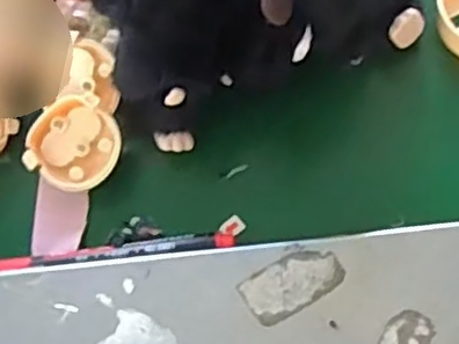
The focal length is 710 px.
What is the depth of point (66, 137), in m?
0.376
